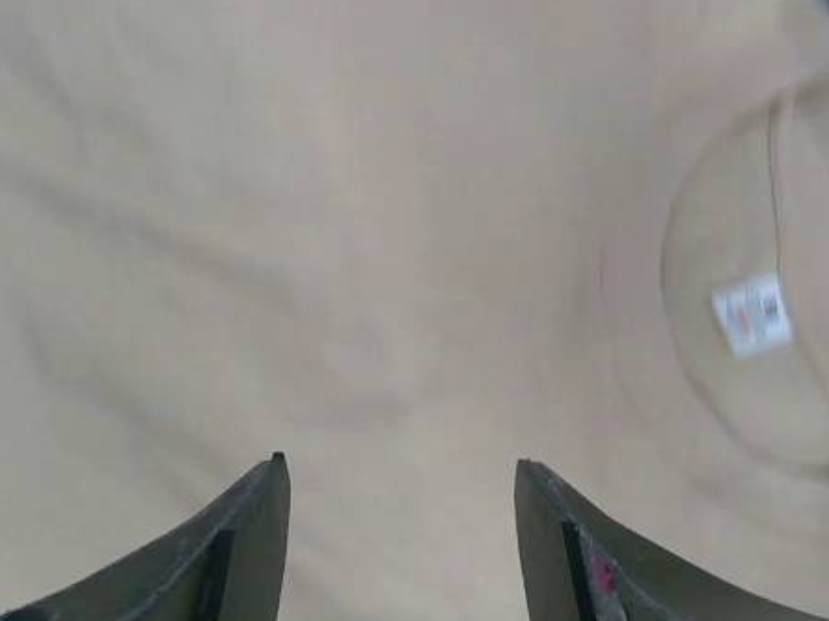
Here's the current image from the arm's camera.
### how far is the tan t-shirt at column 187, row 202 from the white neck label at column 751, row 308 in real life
0.221 m

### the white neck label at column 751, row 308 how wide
0.027 m

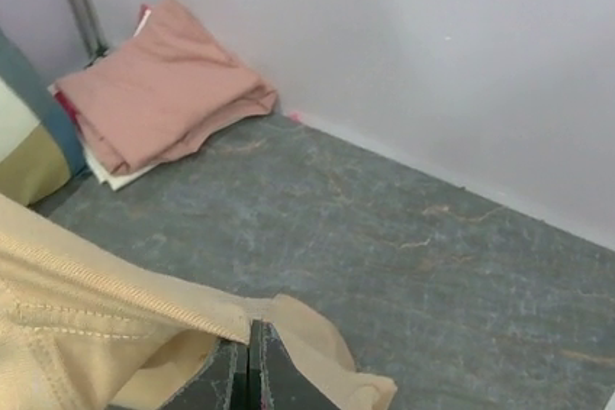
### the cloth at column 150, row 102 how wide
0.251 m

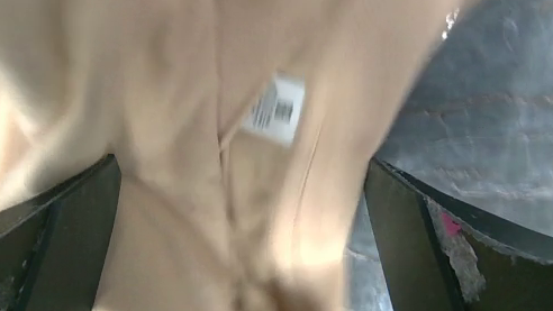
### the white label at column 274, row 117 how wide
0.016 m

